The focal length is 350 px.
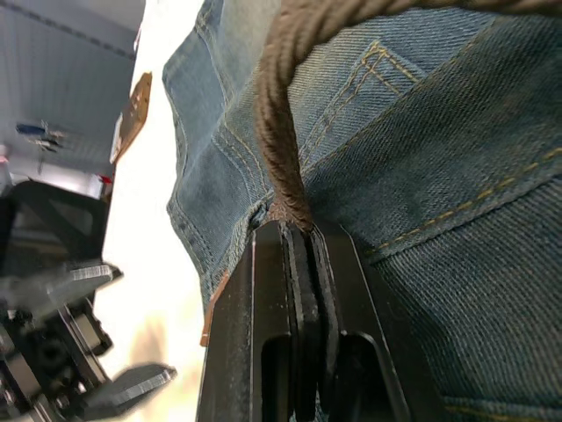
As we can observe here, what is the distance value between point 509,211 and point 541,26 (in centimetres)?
3.7

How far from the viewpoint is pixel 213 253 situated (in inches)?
6.97

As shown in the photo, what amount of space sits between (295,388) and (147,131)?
48.4 centimetres

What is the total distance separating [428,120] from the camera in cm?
8.4

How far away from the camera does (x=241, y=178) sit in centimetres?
15.8

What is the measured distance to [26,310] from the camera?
0.181 m

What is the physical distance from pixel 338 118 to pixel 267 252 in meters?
0.060

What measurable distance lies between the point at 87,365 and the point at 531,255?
215mm

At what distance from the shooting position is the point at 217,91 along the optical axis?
0.239 metres

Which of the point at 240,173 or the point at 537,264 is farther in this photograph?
the point at 240,173

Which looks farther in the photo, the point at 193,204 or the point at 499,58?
the point at 193,204

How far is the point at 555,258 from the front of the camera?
0.210 ft

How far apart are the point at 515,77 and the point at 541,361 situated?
2.21 inches

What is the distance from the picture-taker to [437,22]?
0.298ft

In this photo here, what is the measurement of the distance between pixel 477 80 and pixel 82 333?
22.6 cm

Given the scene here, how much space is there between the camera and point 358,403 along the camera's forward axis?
0.188 feet

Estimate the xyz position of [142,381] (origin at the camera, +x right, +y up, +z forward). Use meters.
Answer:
(-0.073, -0.094, 0.180)

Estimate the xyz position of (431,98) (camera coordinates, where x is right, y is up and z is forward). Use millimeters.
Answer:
(37, 26, 84)

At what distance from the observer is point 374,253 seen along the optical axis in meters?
0.089

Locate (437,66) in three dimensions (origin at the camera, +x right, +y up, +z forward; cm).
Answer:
(4.0, 3.5, 8.6)
